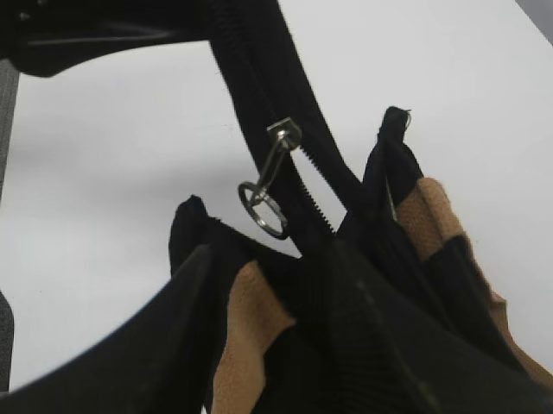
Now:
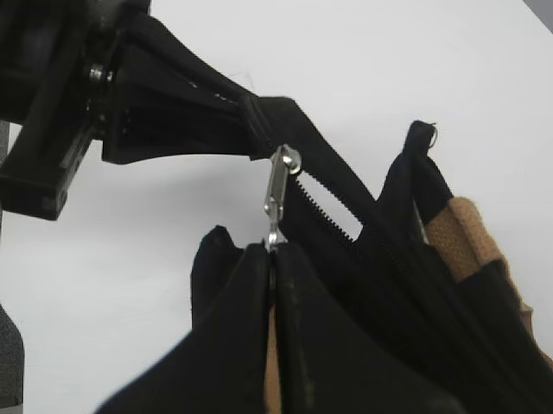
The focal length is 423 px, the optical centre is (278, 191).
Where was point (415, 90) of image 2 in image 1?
[411, 93]
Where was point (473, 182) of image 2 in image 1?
[465, 184]
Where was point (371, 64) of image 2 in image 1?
[370, 66]
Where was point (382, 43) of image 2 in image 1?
[381, 46]
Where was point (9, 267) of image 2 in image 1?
[5, 250]
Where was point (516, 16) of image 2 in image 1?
[515, 24]
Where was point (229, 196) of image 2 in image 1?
[223, 188]
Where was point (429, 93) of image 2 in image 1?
[426, 96]
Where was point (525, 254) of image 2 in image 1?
[513, 256]
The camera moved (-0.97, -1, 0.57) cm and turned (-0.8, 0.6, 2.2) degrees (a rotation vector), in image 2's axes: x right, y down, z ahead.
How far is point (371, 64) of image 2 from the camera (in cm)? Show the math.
Match in image 1: (370, 66)
Lens distortion: small
Corrected for the turn = (370, 66) rotated by (0.8, -0.6, -2.2) degrees = (361, 56)
Parallax in x = 361 - 371 = -10 px
Pixels from centre = 361 - 278 = 83 px
Depth = (focal length × move right - pixels from centre × move ahead) / parallax = (423 × (-0.97) - 83 × 0.57) / (-10) = (-410.31 - 47.31) / (-10) = -457.62 / (-10) = 45.8 cm
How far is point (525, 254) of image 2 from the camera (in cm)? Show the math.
Match in image 1: (513, 256)
Lens distortion: small
Corrected for the turn = (513, 256) rotated by (0.8, -0.6, -2.2) degrees = (509, 241)
Parallax in x = 509 - 525 = -16 px
Pixels from centre = 509 - 278 = 231 px
Depth = (focal length × move right - pixels from centre × move ahead) / parallax = (423 × (-0.97) - 231 × 0.57) / (-16) = (-410.31 - 131.67) / (-16) = -541.98 / (-16) = 33.9 cm
